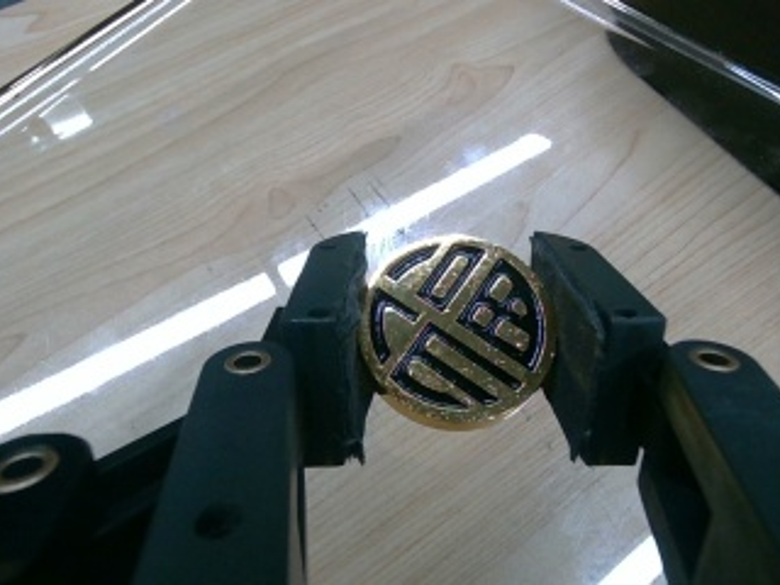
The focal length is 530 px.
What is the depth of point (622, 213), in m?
0.21
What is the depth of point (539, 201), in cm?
21.4
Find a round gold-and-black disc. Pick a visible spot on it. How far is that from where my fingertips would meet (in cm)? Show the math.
Where the fingertips would meet: pixel (460, 322), depth ≈ 11.2 cm
Round gold-and-black disc: pixel (457, 335), depth ≈ 9.3 cm
Forward = object depth - fingertip depth = 9.3 - 11.2 = -1.9 cm
Right of the fingertips ≈ -0.2 cm
Down from the fingertips ≈ 0.1 cm
Total distance = √(forward² + right² + down²) = √((-1.9)² + (-0.2)² + 0.1²) = 1.9 cm
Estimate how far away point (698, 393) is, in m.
0.07
